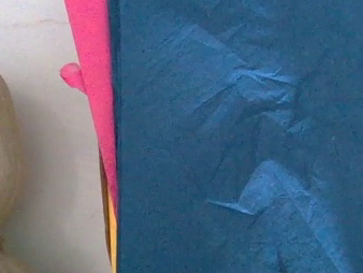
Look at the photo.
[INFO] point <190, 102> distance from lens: 20.6 centimetres.
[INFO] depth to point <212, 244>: 19.1 centimetres.
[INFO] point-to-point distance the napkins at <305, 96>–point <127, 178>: 9.6 centimetres.
